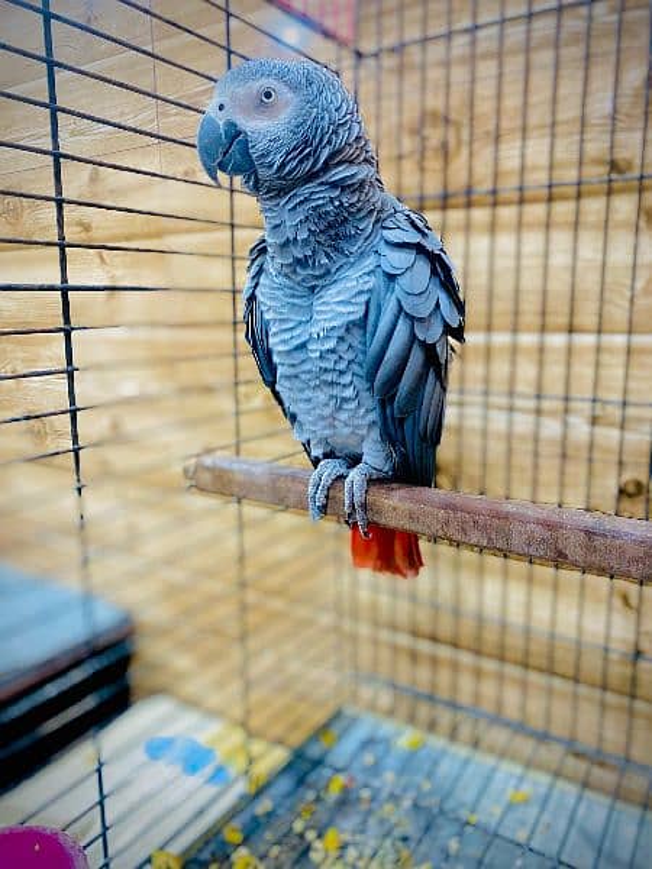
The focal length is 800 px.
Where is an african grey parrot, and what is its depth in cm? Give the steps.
Location: (336, 290)
Endpoints: (276, 60), (415, 572)
Span in the image = sqrt((415 - 276)^2 + (572 - 60)^2) = 531 px
True span: about 30.0 cm
Depth = focal length * true span / span in the image = 800 * 30.0 / 531 = 45.2 cm
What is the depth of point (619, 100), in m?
0.52
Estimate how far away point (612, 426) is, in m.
0.56
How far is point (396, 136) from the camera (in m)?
0.60
